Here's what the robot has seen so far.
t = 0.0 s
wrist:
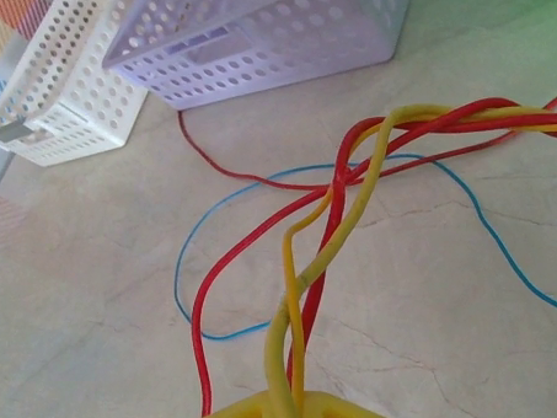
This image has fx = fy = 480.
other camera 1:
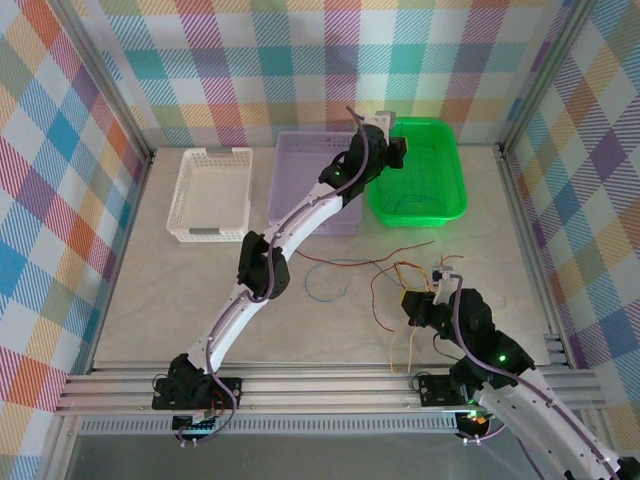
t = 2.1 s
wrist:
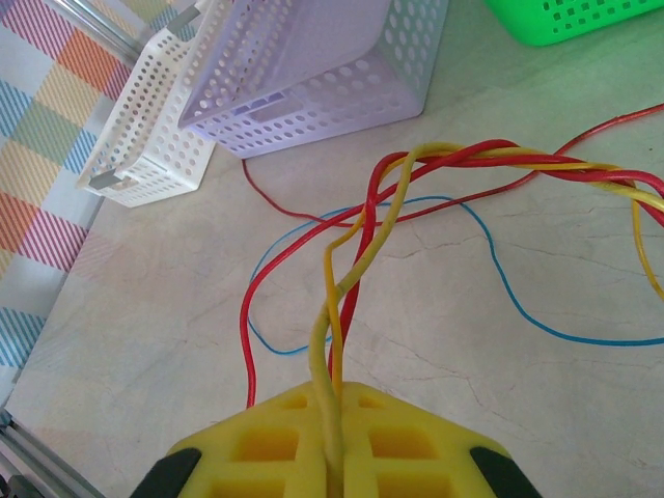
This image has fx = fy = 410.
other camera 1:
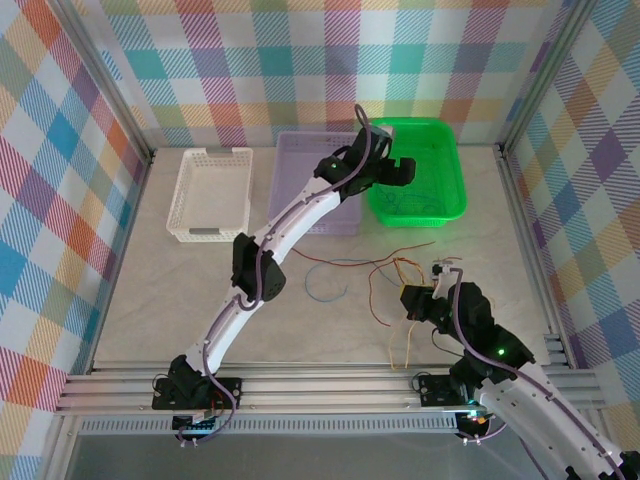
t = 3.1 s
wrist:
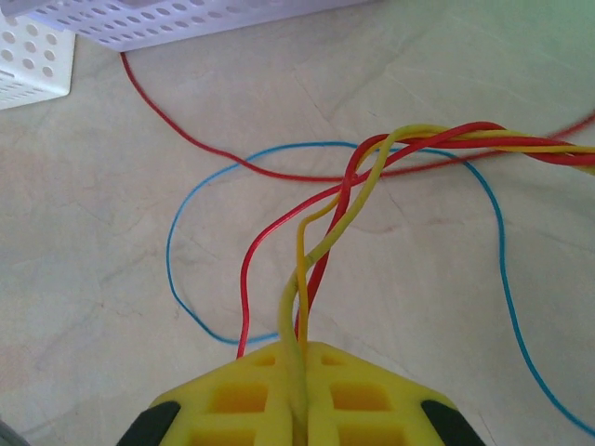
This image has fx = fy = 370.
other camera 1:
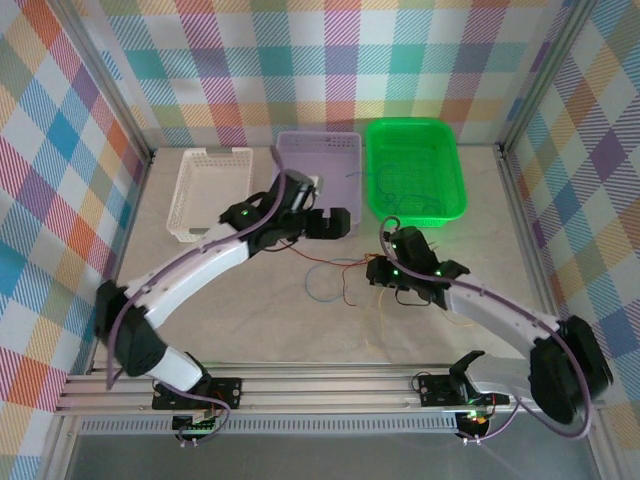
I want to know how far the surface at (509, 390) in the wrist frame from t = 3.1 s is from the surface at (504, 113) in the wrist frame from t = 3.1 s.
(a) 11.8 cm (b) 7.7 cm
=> (a)
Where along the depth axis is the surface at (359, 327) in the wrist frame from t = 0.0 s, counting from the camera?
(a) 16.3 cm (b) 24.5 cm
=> (b)
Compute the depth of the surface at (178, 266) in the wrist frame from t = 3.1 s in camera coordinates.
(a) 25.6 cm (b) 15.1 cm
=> (a)
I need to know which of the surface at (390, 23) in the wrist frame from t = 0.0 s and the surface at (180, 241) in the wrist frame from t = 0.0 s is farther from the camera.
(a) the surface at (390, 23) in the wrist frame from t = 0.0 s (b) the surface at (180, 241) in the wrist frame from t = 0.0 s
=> (b)
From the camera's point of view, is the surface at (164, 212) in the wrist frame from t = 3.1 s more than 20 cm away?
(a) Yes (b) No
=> (a)
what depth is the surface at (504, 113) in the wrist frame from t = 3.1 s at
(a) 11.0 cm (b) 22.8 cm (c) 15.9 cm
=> (c)
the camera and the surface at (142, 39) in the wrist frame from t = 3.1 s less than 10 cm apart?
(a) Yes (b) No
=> (b)
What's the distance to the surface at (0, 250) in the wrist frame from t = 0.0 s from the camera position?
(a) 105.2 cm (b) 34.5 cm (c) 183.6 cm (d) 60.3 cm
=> (d)
